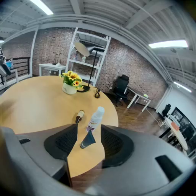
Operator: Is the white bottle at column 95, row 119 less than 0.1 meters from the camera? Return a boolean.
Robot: False
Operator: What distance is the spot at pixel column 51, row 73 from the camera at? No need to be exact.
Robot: 194 centimeters
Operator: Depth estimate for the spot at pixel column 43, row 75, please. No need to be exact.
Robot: 192 centimeters
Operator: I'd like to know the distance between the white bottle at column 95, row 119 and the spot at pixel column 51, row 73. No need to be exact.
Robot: 293 centimeters
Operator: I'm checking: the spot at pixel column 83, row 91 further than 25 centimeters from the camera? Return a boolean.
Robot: True
